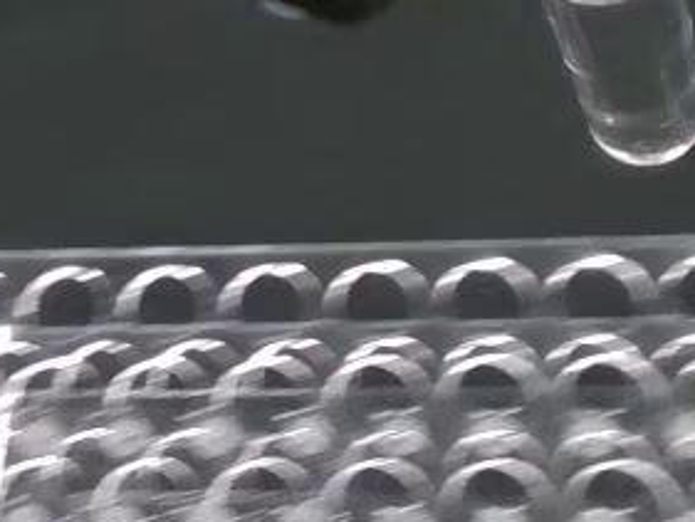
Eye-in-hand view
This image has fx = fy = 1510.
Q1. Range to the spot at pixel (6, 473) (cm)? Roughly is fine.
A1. 40 cm

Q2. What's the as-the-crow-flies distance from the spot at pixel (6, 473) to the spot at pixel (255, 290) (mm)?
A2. 85 mm

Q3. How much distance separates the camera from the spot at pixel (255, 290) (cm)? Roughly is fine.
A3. 42 cm

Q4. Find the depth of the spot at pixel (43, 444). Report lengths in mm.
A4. 400 mm

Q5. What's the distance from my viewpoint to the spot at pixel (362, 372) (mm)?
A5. 406 mm

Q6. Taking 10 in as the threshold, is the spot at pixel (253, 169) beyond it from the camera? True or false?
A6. True

